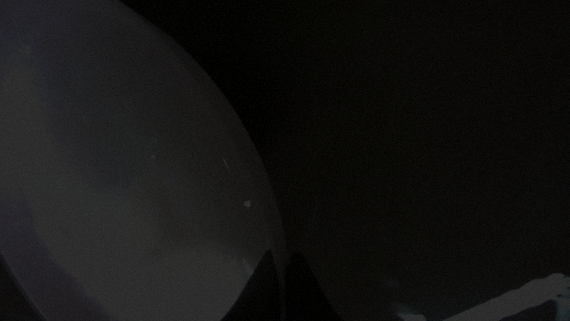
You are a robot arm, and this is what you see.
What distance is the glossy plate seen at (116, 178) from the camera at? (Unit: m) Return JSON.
{"estimate_m": 0.11}
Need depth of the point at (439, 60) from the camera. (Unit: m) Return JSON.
{"estimate_m": 0.12}
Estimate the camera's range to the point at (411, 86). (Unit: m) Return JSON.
{"estimate_m": 0.12}
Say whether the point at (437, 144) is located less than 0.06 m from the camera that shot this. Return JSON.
{"estimate": false}
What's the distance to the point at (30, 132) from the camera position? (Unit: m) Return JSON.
{"estimate_m": 0.12}
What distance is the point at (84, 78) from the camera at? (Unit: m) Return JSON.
{"estimate_m": 0.11}
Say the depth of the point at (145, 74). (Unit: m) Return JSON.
{"estimate_m": 0.10}
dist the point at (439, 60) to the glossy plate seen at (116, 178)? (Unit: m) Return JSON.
{"estimate_m": 0.14}
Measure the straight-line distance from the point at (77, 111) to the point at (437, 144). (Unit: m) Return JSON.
{"estimate_m": 0.15}
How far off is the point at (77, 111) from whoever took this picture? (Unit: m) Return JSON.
{"estimate_m": 0.11}
